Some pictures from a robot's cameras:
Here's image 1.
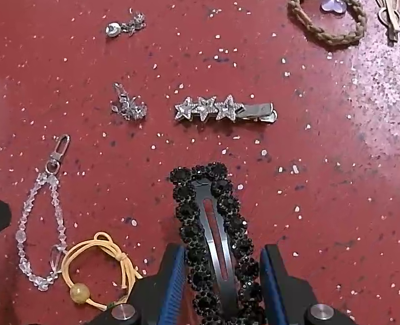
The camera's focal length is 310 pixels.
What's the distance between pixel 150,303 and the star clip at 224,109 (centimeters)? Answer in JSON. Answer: {"value_cm": 12.4}
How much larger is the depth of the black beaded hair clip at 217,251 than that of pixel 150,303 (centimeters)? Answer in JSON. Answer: {"value_cm": 3.7}
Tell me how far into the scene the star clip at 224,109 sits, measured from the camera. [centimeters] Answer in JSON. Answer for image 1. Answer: {"value_cm": 17.9}
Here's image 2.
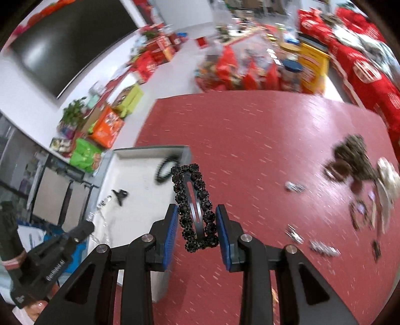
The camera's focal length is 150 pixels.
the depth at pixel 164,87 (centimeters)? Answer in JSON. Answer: {"value_cm": 153.0}
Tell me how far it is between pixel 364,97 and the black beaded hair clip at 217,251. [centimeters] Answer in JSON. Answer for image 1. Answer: {"value_cm": 12.8}
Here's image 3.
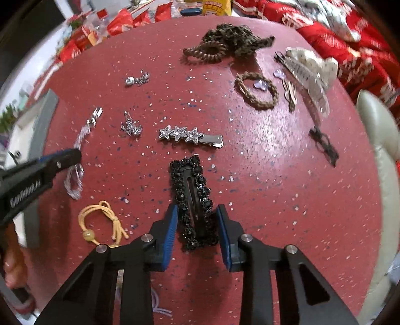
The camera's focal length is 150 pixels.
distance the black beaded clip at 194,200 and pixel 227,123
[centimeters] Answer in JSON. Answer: {"value_cm": 8.3}
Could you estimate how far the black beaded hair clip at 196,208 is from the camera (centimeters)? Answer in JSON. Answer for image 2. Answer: {"value_cm": 12.1}
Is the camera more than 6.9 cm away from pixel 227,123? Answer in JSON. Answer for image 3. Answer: {"value": true}
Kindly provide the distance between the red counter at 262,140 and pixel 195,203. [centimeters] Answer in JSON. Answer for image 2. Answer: {"value_cm": 22.1}
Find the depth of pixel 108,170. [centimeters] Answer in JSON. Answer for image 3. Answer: {"value_cm": 14.6}
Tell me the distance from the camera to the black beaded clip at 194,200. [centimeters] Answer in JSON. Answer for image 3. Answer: {"value_cm": 12.8}
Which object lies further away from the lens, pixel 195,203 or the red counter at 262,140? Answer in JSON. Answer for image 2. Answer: {"value": "red counter at 262,140"}
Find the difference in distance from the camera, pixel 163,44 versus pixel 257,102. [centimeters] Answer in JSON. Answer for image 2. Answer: {"value_cm": 135.7}
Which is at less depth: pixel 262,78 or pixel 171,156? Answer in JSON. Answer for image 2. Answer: {"value": "pixel 171,156"}
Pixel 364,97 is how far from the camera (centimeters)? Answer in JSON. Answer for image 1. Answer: {"value_cm": 16.5}
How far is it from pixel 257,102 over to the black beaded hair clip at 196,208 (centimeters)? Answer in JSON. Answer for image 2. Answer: {"value_cm": 31.4}
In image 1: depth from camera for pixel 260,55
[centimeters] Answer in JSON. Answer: {"value_cm": 19.3}
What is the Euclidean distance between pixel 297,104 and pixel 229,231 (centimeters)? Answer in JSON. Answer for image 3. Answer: {"value_cm": 17.6}
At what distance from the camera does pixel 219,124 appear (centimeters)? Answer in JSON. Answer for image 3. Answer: {"value_cm": 15.0}
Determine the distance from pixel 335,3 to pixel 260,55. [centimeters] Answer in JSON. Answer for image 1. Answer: {"value_cm": 7.2}
